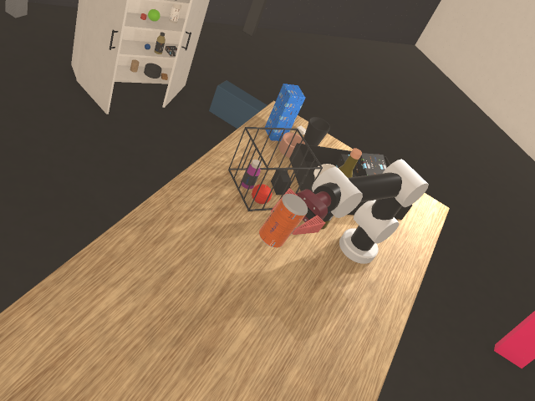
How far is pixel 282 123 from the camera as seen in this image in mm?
1922

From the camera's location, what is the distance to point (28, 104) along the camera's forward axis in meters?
3.064

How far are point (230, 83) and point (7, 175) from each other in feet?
5.066

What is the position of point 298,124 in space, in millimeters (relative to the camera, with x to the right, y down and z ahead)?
(125, -305, 2118)

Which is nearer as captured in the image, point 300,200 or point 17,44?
point 300,200

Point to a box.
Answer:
(281, 181)

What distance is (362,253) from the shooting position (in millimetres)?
1643

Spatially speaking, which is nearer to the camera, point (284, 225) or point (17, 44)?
point (284, 225)

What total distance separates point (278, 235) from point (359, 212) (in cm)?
46.8

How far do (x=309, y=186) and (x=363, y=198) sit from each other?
348mm

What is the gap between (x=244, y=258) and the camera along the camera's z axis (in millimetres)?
1508

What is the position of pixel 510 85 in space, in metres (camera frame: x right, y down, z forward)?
(2.298, -1.088, 5.019)

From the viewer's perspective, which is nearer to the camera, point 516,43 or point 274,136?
point 274,136

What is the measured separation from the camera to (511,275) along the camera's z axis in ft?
11.483

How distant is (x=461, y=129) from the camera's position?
4.807 meters

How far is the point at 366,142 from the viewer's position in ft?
13.367

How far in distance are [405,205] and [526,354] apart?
1871 mm

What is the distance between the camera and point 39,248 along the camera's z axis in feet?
7.902

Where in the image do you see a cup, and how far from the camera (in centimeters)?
(316, 130), 195.5 centimeters
